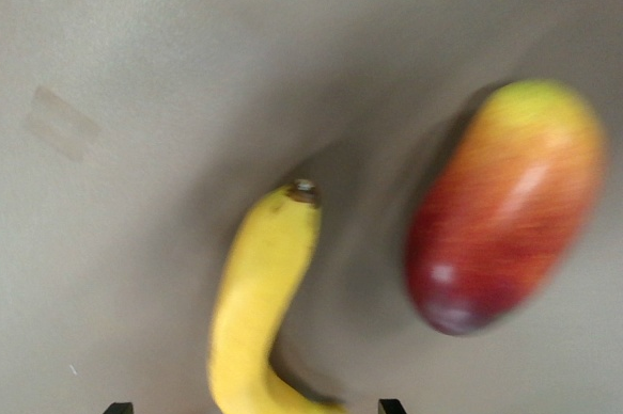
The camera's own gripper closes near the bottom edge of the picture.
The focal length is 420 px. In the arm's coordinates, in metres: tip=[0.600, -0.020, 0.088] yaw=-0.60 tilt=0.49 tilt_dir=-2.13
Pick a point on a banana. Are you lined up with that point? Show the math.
Banana: pixel (259, 320)
Where the gripper would land: (261, 307)
Error right in the picture ≈ -0.001 m
Error up in the picture ≈ -0.009 m
Picture right, in the arm's axes = (cos(yaw), sin(yaw)) = (cos(-0.60), sin(-0.60)) = (0.825, -0.565)
Picture up, in the arm's axes = (-sin(yaw), cos(yaw)) = (0.565, 0.825)
Move = error right × picture right + error up × picture up = -0.001 × (0.825, -0.565) + (-0.009) × (0.565, 0.825) = (-0.006, -0.007) m
New position = tip + move = (0.600, -0.020) + (-0.006, -0.007) = (0.594, -0.027) m
Length of the move = √((-0.006)² + (-0.007)²) = 0.009 m
Lined up (within 0.02 m)? 0.009 < 0.02, so yes
